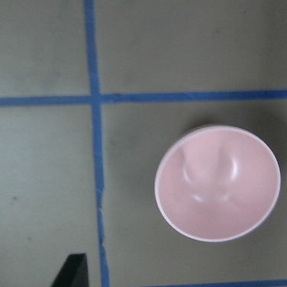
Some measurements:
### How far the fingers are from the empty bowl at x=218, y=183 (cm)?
22.8 cm.

